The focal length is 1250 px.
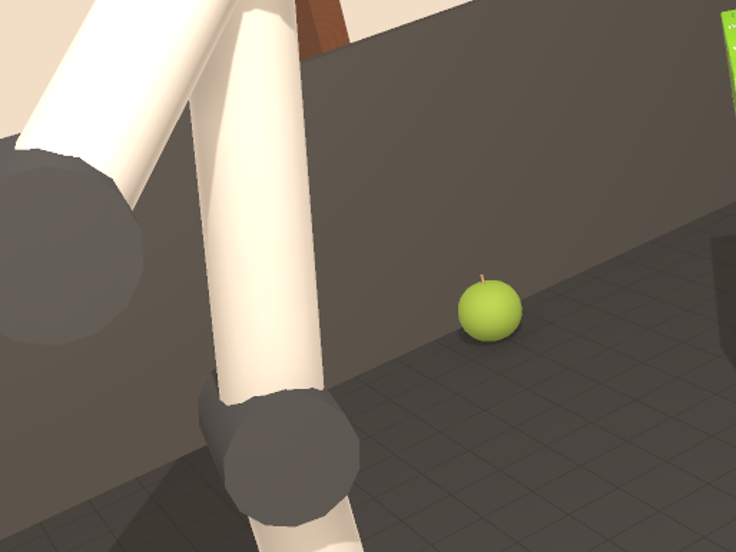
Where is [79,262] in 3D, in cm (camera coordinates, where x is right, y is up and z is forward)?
(-13.3, 0.6, 57.6)

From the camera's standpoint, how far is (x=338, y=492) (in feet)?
2.532

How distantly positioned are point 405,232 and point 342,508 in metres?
0.784

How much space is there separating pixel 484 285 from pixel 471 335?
51 mm

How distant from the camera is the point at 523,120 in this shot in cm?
160.4

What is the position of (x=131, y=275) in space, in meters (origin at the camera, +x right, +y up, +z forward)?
(-0.111, 0.000, 0.584)

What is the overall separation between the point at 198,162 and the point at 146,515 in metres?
0.459

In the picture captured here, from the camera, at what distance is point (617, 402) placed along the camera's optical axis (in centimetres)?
107.1

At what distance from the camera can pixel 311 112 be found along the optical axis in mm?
1465

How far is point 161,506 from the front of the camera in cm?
109.6

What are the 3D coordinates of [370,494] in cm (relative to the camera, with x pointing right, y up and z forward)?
(0.2, -17.9, 103.1)

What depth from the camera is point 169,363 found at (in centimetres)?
145.3

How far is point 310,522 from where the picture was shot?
788 millimetres

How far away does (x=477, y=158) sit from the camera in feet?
5.199

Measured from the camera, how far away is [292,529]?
788 millimetres

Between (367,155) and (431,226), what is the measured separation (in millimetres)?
133
